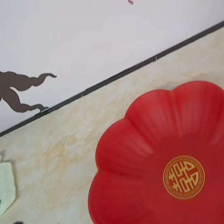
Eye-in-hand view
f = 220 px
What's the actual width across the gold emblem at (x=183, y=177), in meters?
It measures about 0.060 meters.
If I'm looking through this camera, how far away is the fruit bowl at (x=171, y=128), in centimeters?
About 36.7 centimeters.
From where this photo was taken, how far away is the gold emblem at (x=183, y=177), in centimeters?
That's 32.2 centimeters.
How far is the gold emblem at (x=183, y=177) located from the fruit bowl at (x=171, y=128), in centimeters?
That's roughly 7.7 centimeters.
